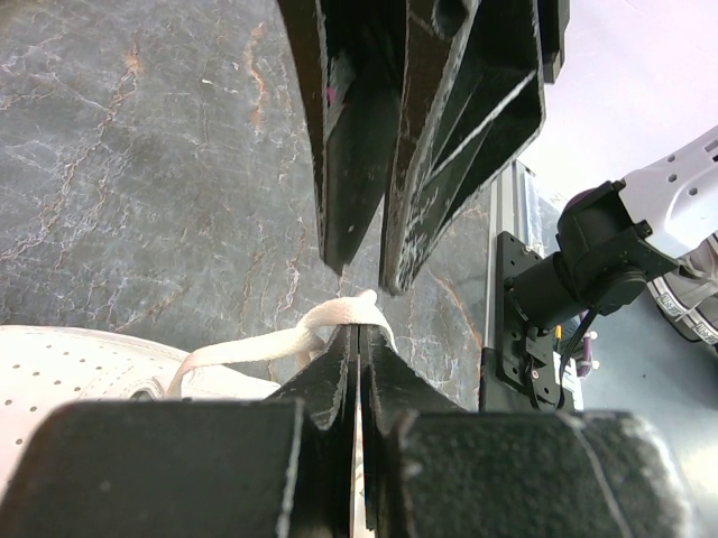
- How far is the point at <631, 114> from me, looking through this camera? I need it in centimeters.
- 58.7 centimeters
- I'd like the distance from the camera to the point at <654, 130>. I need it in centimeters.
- 59.3 centimeters
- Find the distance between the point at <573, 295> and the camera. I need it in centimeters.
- 39.5 centimeters
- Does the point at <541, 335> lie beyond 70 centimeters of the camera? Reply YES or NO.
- NO
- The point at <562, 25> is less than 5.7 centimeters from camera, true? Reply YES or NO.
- NO
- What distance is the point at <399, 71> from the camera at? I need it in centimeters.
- 15.2 centimeters
